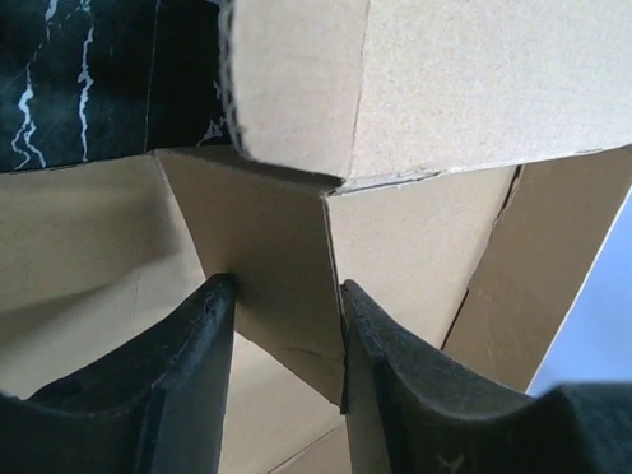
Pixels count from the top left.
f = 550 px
Need depth of the spot at pixel (481,291) from the camera.
=> ~36.5 centimetres
Need depth of the spot at pixel (622,269) from the camera.
=> ~60.4 centimetres
Need depth of the spot at pixel (130,264) from the camera.
=> ~14.9 centimetres
Need depth of the spot at pixel (607,331) from the camera.
=> ~62.4 centimetres
Need depth of the spot at pixel (512,228) from the camera.
=> ~34.2 centimetres
Need depth of the spot at pixel (100,201) from the camera.
=> ~13.2 centimetres
What depth would a depth sensor at the camera report for the spot at pixel (433,294)?
=> ~32.7 centimetres
how far between the spot at pixel (433,294) and the spot at pixel (130,264)
=> ~21.7 centimetres
